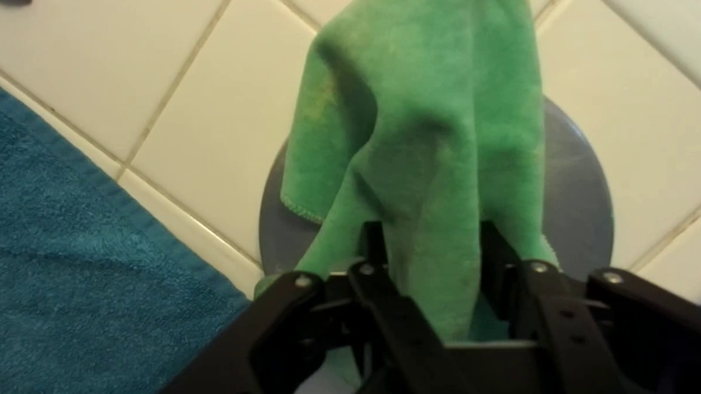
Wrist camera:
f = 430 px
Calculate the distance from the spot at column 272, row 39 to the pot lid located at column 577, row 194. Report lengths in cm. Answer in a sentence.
I'd say 15.5 cm.
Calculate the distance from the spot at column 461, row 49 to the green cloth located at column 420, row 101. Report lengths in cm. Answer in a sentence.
I'd say 2.3 cm.
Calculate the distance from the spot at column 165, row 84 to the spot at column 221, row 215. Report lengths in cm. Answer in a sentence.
I'd say 6.9 cm.
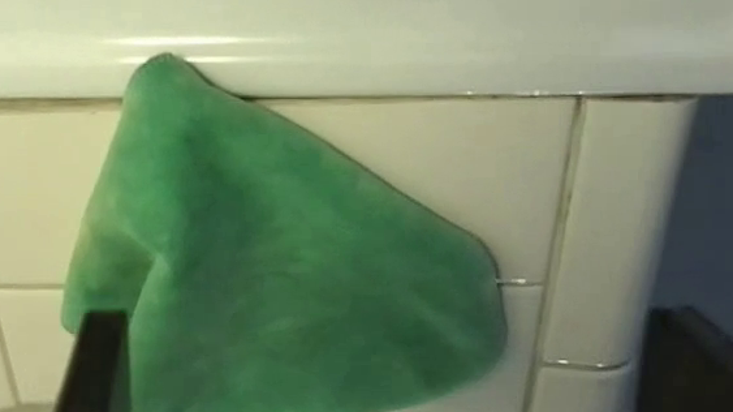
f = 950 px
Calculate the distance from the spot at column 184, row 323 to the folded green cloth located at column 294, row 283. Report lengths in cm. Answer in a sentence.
I'd say 4.7 cm.
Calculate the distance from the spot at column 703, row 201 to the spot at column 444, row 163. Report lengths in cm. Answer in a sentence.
I'd say 115.5 cm.
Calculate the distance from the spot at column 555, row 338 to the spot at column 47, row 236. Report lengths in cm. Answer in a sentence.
I'd say 20.8 cm.
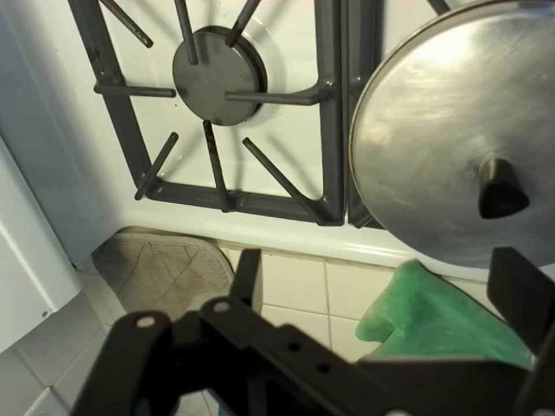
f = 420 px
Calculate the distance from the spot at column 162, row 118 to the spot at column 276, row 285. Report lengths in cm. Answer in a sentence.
I'd say 21.5 cm.
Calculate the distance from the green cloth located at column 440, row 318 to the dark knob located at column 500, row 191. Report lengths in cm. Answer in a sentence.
I'd say 24.2 cm.
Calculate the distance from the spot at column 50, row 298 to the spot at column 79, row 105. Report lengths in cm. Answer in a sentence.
I'd say 19.4 cm.
